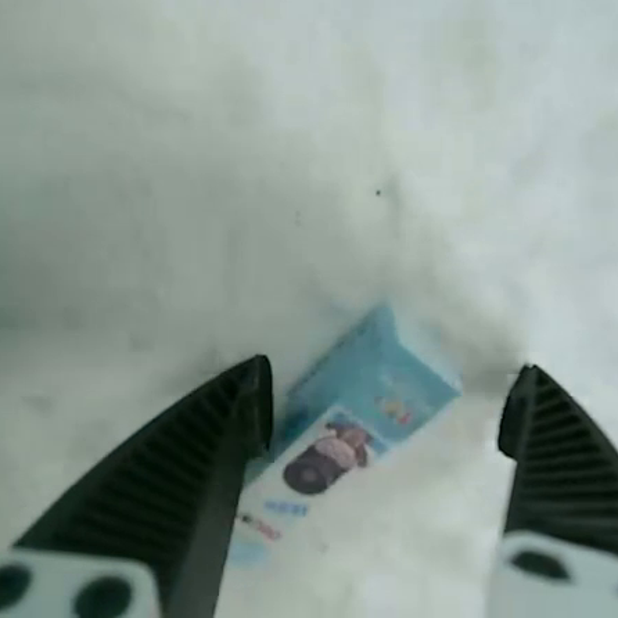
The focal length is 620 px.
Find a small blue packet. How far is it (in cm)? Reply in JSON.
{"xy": [383, 383], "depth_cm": 12.5}
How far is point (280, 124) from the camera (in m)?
0.12
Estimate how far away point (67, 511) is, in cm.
8.7
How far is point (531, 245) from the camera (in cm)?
12.7
